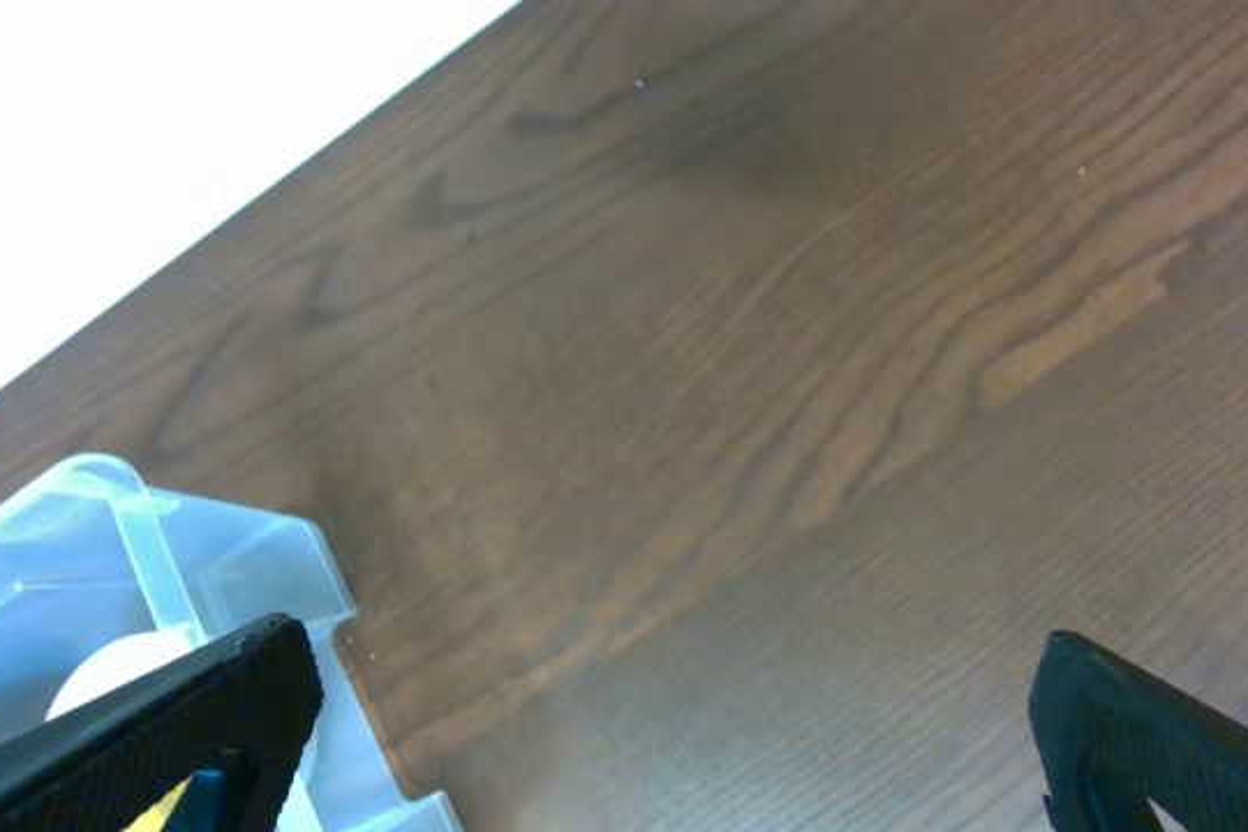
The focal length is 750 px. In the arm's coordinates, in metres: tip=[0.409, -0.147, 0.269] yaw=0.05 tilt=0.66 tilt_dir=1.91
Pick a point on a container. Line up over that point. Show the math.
Container: pixel (107, 558)
Where the gripper would land: (789, 595)
Gap right in the image ≈ -0.320 m
Gap up in the image ≈ 0.014 m
Image right, in the arm's axes = (cos(yaw), sin(yaw)) = (cos(0.05), sin(0.05)) = (0.999, 0.050)
Image up, in the arm's axes = (-sin(yaw), cos(yaw)) = (-0.050, 0.999)
Move = gap right × image right + gap up × image up = -0.320 × (0.999, 0.050) + 0.014 × (-0.050, 0.999) = (-0.320, -0.002) m
Target = tip + move = (0.409, -0.147) + (-0.320, -0.002) = (0.089, -0.149) m
Length of the move = √((-0.320)² + (-0.002)²) = 0.320 m
Already lined up (within 0.02 m)? 0.320 ≥ 0.02, so no
